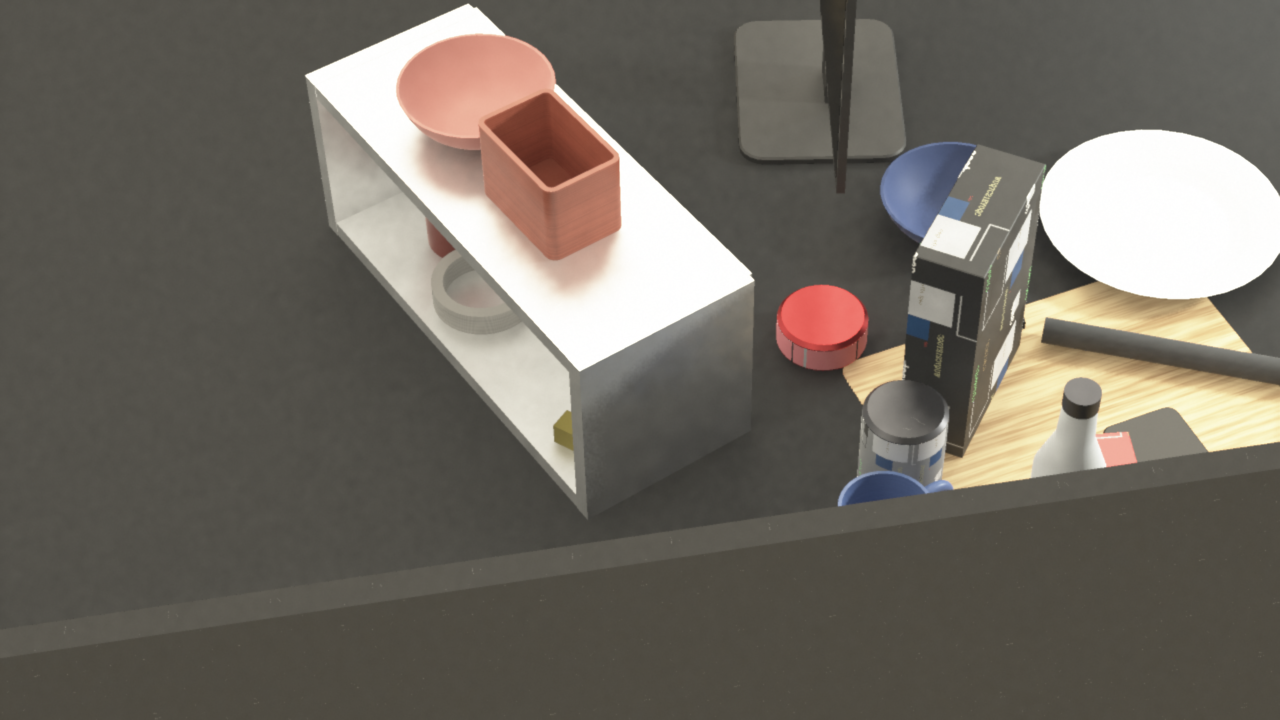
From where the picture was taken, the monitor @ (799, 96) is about 2.46 meters away.
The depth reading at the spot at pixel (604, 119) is 2.46 meters.
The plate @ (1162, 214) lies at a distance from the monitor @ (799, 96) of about 0.39 meters.
